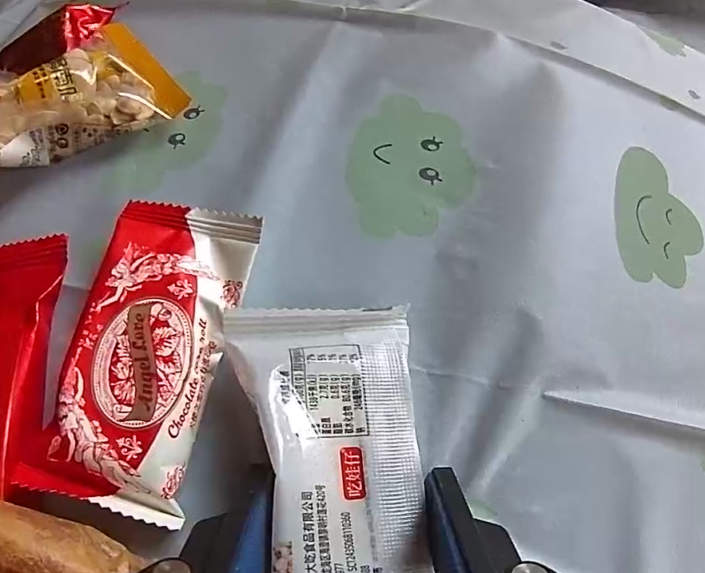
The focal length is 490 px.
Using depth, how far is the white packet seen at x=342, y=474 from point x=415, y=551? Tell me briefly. approx 2.6 cm
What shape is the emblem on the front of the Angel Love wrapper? The emblem is oval.
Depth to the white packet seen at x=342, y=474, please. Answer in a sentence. Its depth is about 10.8 cm.
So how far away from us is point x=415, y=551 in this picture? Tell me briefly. Close to 10.2 cm.
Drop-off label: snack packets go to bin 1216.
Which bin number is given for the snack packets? Bin 1216
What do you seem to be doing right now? Picking up a packaged snack
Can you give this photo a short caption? Gripper among wrapped snacks on a patterned cloth
